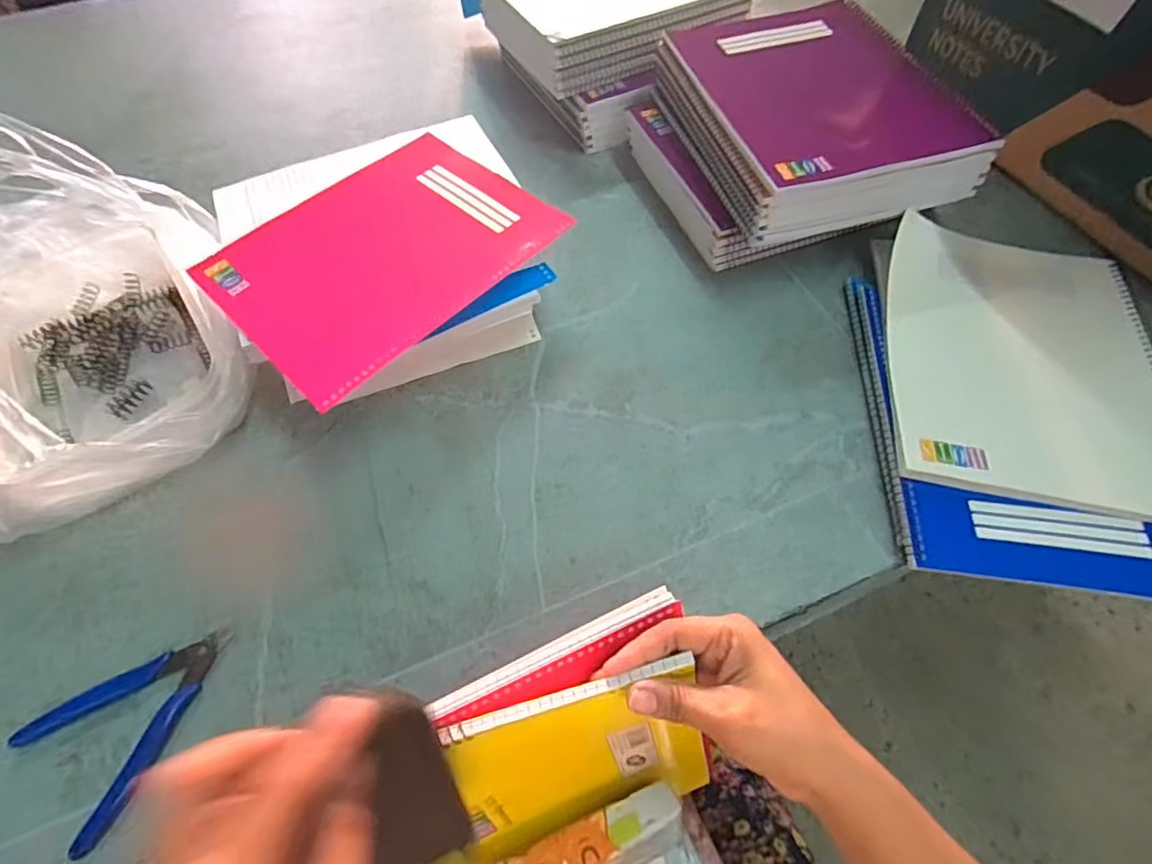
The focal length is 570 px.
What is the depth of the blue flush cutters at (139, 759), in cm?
35.6
